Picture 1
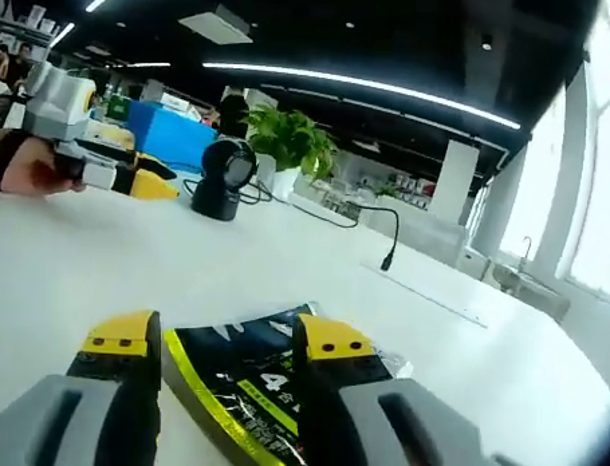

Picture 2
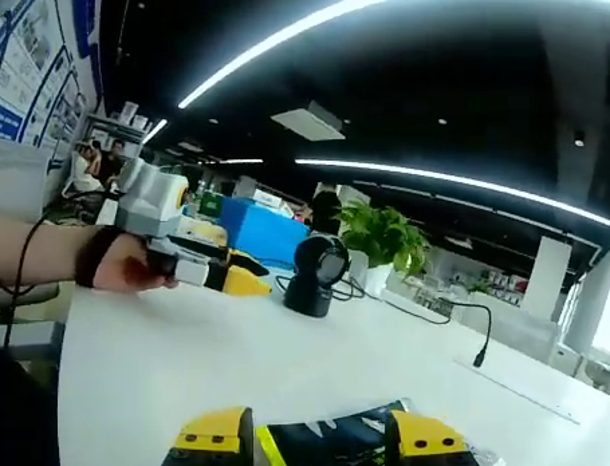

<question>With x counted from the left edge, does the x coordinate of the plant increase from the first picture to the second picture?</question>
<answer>Yes</answer>
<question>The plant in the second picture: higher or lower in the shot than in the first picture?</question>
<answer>Lower</answer>
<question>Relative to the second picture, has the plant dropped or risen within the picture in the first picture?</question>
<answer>Risen</answer>
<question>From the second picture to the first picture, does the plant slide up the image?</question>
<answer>Yes</answer>
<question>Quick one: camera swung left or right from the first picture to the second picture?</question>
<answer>Left</answer>
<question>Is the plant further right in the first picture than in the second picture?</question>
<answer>No</answer>
